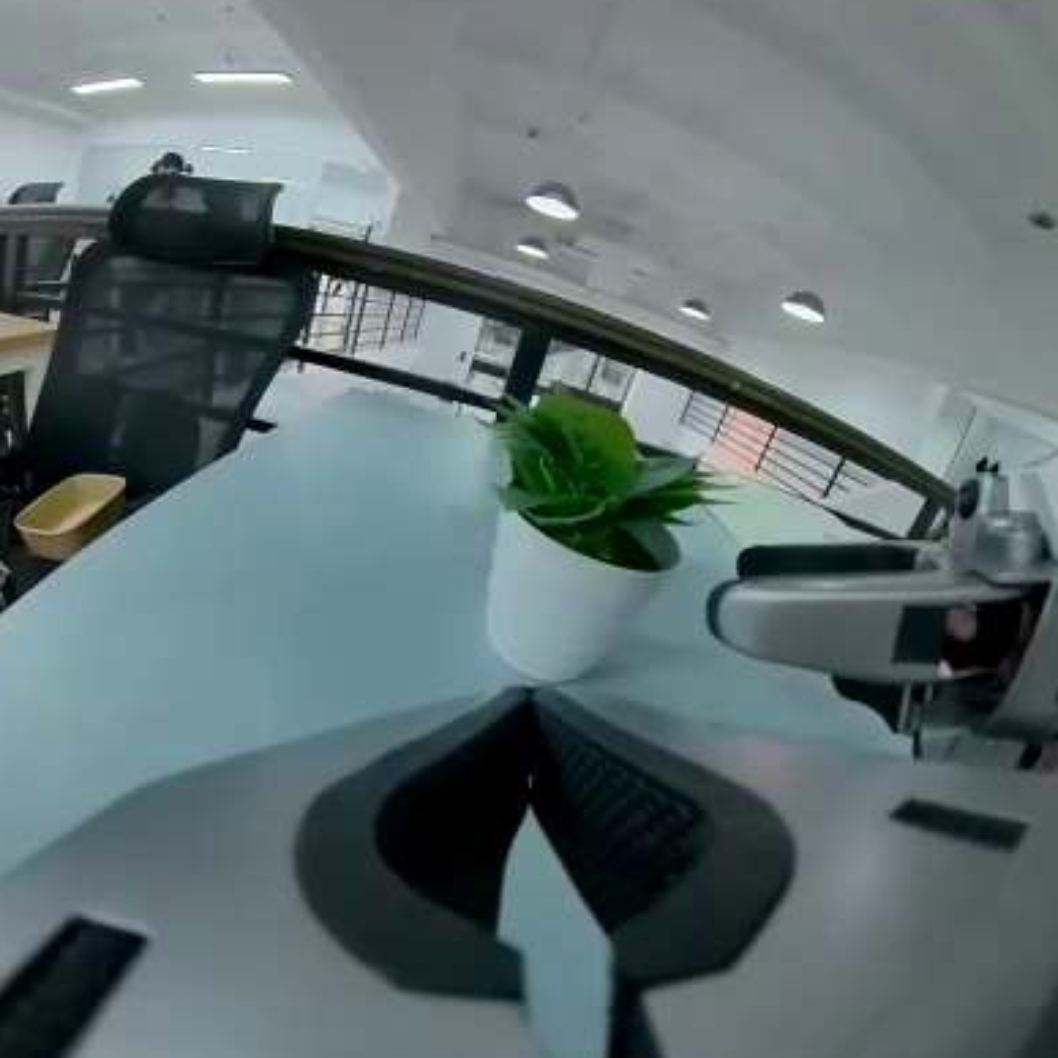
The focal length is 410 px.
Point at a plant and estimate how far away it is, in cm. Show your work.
Position in the image: (582, 484)
Opposite edges: (555, 537), (627, 424)
Apparent size = √((627 − 555)² + (537 − 424)²) = 134 px
Real size ≈ 6.5 cm
Distance = focal length × real size ÷ apparent size = 410 × 6.5 ÷ 134 = 19.9 cm
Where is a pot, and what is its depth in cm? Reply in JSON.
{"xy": [563, 606], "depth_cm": 20.0}
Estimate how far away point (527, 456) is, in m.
0.209
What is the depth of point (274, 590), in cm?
23.2
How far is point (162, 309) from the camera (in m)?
0.519
